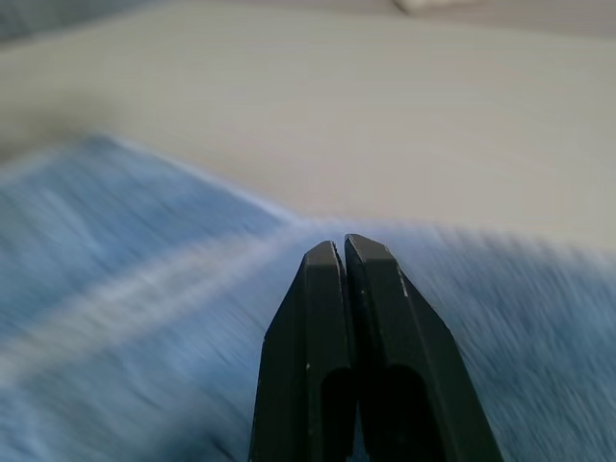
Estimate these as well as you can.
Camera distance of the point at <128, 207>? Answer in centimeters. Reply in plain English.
The point at <128, 207> appears at a camera distance of 18.2 centimeters.
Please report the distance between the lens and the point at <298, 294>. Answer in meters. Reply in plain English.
The range from the camera to the point at <298, 294> is 0.074 meters.
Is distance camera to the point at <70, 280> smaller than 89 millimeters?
No
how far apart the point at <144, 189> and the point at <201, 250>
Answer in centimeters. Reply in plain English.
The distance from the point at <144, 189> to the point at <201, 250> is 6.6 centimeters.
